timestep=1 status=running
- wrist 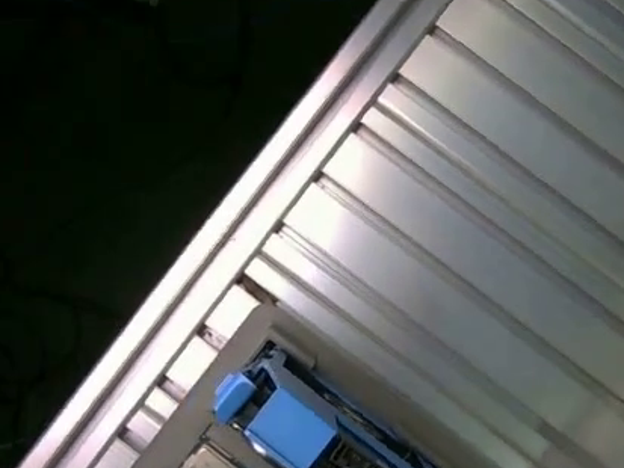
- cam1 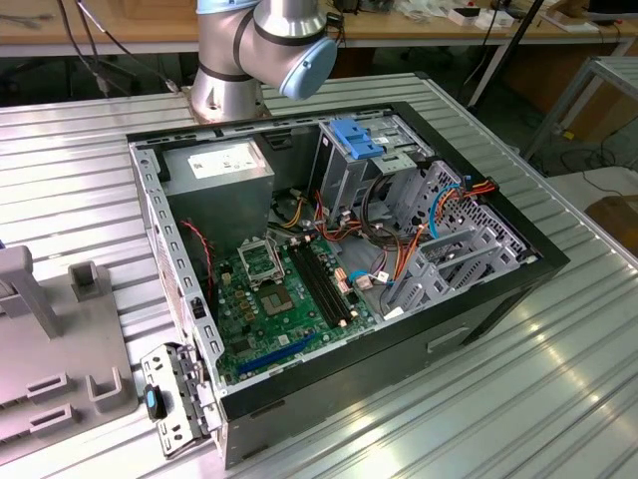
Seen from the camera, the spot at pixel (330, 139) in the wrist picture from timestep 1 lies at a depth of 0.379 meters.
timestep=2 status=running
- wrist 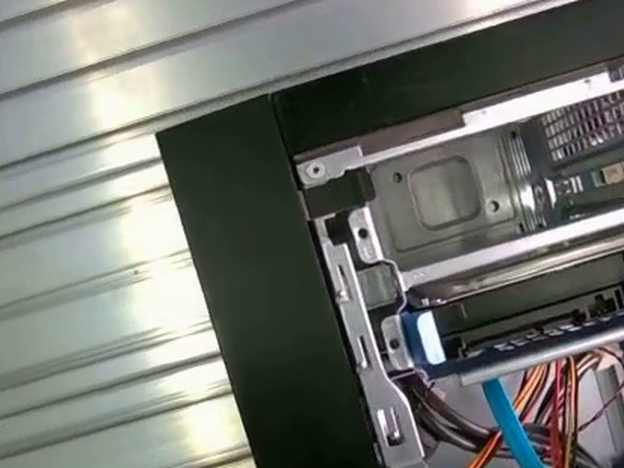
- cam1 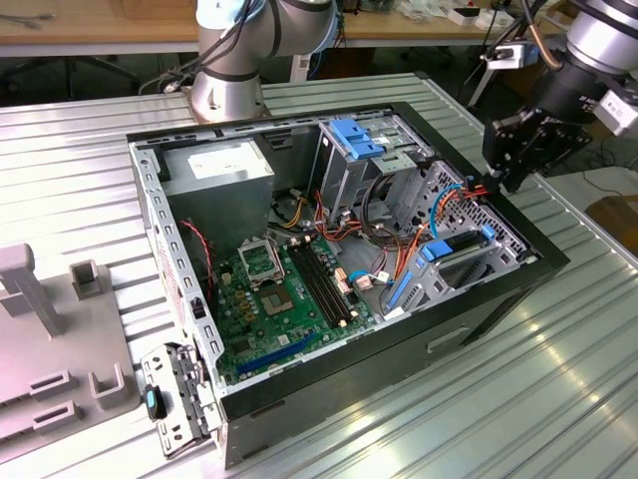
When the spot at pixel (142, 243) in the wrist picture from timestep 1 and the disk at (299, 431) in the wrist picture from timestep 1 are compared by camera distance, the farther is the spot at pixel (142, 243) in the wrist picture from timestep 1.
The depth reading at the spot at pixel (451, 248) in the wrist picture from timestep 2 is 0.344 meters.
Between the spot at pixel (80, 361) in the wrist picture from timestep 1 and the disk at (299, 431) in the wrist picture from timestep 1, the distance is 1.098 meters.
